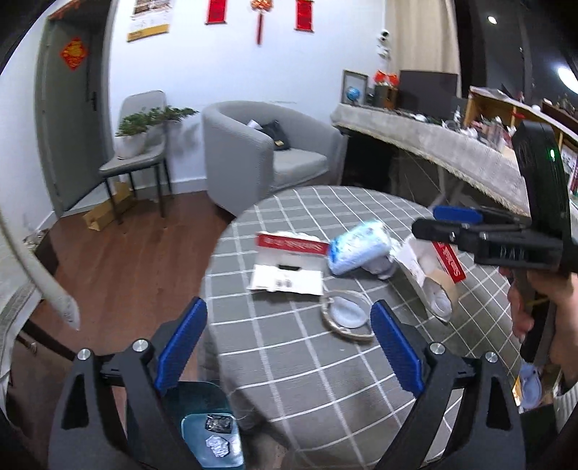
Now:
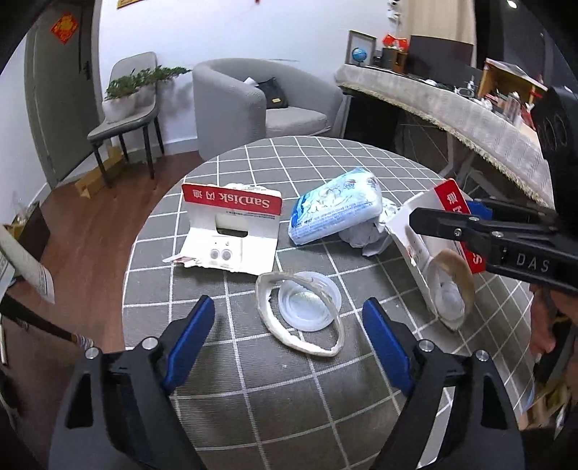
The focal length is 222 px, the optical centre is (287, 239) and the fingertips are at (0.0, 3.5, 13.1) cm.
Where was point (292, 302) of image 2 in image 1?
[340, 311]
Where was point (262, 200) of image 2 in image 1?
[315, 245]
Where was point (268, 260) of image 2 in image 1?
[318, 285]
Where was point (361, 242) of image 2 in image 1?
[378, 269]
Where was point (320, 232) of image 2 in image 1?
[352, 265]
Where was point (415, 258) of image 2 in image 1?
[414, 276]
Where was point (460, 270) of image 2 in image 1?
[446, 282]
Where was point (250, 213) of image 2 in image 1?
[306, 254]
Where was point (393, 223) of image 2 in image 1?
[399, 255]
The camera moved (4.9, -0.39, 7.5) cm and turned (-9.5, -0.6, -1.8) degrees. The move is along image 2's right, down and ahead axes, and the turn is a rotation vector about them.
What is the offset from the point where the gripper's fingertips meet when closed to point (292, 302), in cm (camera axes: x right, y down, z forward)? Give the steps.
In image 1: (340, 311)
Lens distortion: too large to triangulate
Estimated depth ≈ 14.2 cm
Right of the camera = (x - centre x) · depth / focal length = (292 - 287) · 14.2 / 222 = 0.3 cm
Down from the camera = (y - centre y) · depth / focal length = (302 - 239) · 14.2 / 222 = 4.0 cm
From the fingertips = (right, down, depth) - fingertips = (0.3, 4.0, 14.2) - (0.0, 3.5, 13.1) = (0.3, 0.5, 1.1) cm
Between the fingers? maybe
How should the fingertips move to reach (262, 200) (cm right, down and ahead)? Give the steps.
In image 1: (315, 245)
Lens distortion: small
Without the rotation = (315, 245) rotated by (9.5, 0.6, 1.8) degrees = (318, 209)
Disparity in x = 318 - 262 = 56 px
Pixels from centre = 318 - 287 = 31 px
Depth = (focal length · move right - pixels from centre · move ahead) / disparity = (222 · 4.9 - 31 · 7.5) / 56 = (1087.8 - 232.5) / 56 = 855.3 / 56 = 15.3 cm
Right of the camera = (x - centre x) · depth / focal length = (262 - 287) · 15.3 / 222 = -1.7 cm
Down from the camera = (y - centre y) · depth / focal length = (200 - 239) · 15.3 / 222 = -2.7 cm
From the fingertips = (right, down, depth) - fingertips = (-1.7, -2.7, 15.3) - (0.0, 3.5, 13.1) = (-1.7, -6.2, 2.2) cm
Between the fingers? no
